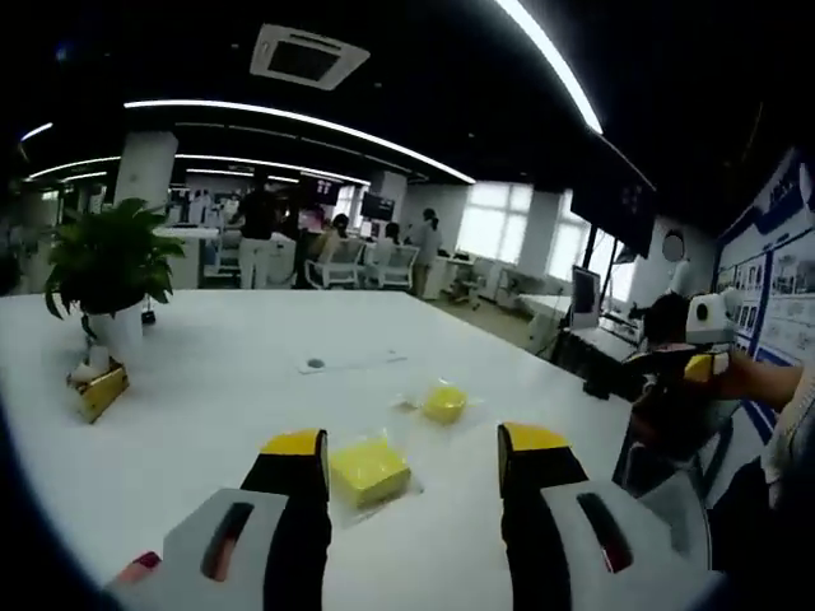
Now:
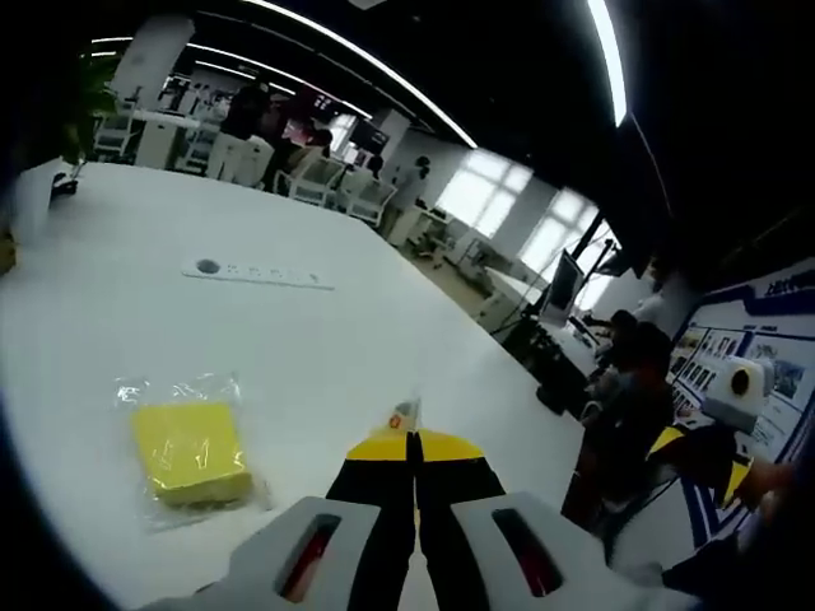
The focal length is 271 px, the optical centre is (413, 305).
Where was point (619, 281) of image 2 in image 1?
[644, 259]
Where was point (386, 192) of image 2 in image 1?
[410, 254]
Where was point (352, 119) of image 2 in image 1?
[351, 189]
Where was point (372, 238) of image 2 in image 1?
[418, 305]
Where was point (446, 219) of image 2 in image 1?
[470, 260]
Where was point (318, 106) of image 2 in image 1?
[322, 191]
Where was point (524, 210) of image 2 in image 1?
[537, 226]
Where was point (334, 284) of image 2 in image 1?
[408, 353]
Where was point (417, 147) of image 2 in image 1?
[419, 199]
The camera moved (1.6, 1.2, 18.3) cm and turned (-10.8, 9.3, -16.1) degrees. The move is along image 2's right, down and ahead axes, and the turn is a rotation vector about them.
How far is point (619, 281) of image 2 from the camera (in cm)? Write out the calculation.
Match in image 1: (644, 259)
Lens distortion: too large to triangulate
Depth ≈ 345.5 cm
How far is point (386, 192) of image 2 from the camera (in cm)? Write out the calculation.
Match in image 1: (410, 254)
Lens distortion: small
Without the rotation = (410, 254) rotated by (10.8, -9.3, 16.1) degrees = (387, 193)
Shift in x = 387 - 386 = 1 px, too small to triangulate
Depth ≈ 301.8 cm
